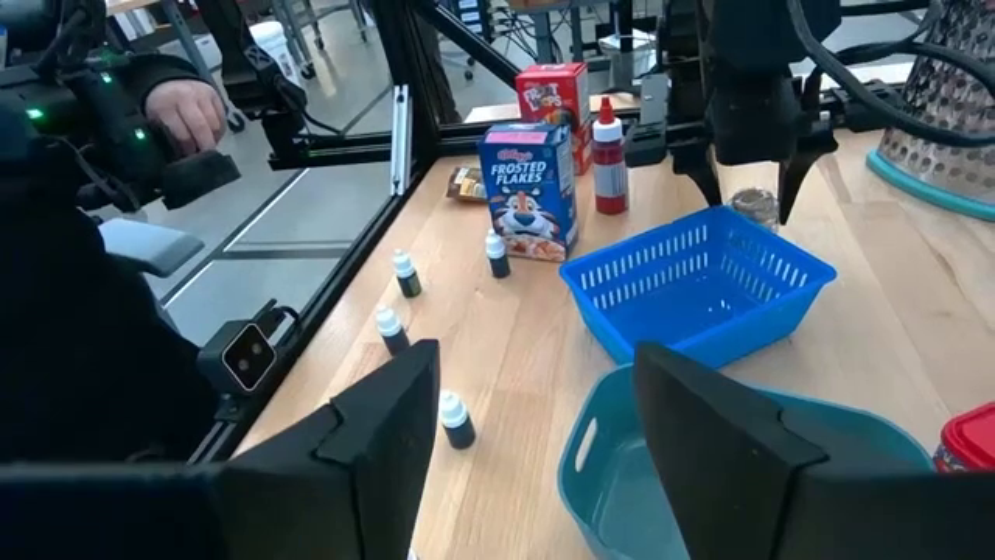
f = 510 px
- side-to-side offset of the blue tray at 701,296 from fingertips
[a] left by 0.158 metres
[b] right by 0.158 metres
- [b]
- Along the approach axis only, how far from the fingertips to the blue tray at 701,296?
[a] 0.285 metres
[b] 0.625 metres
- [a]
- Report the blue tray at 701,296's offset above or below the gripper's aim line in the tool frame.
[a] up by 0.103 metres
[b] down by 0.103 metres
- [b]
